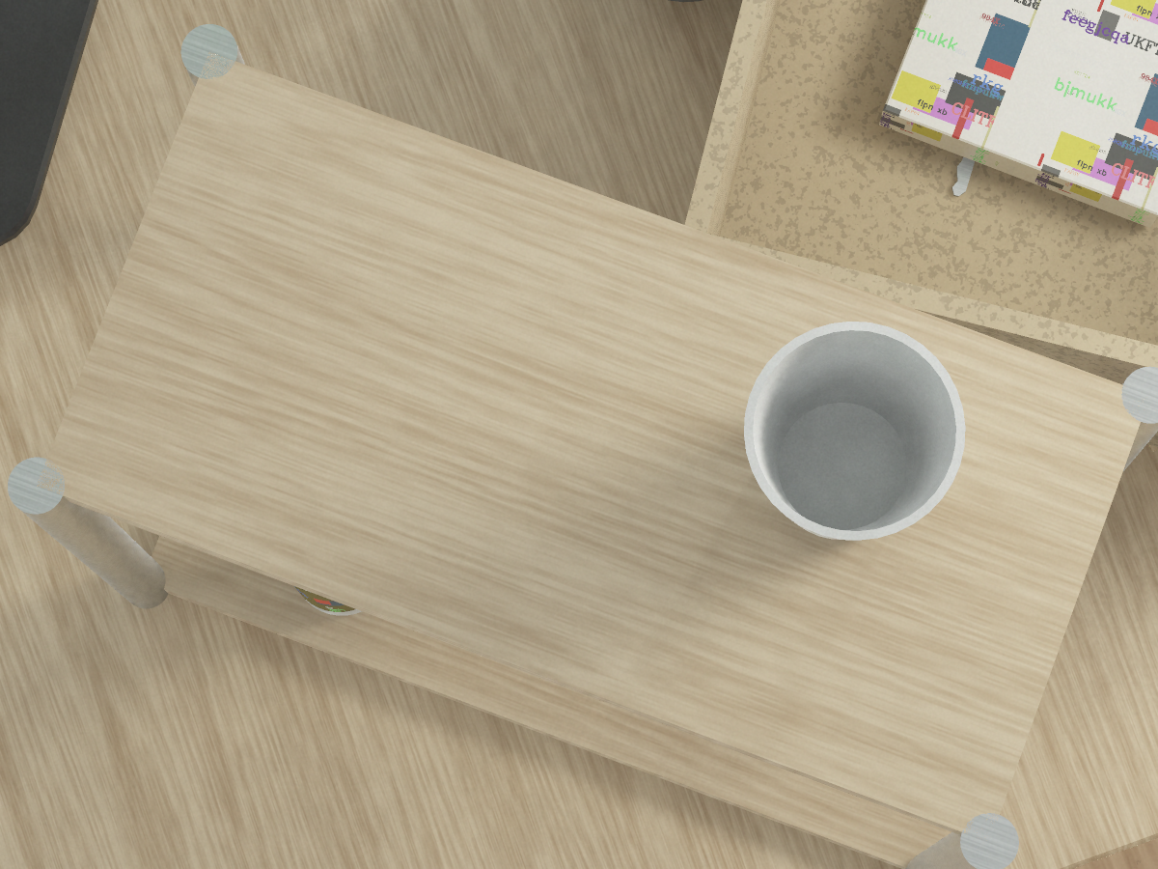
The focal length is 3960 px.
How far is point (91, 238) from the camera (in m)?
1.726
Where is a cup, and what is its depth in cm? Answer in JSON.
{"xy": [854, 431], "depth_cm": 138.8}
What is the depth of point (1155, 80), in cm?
169.4
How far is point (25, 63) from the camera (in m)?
1.728
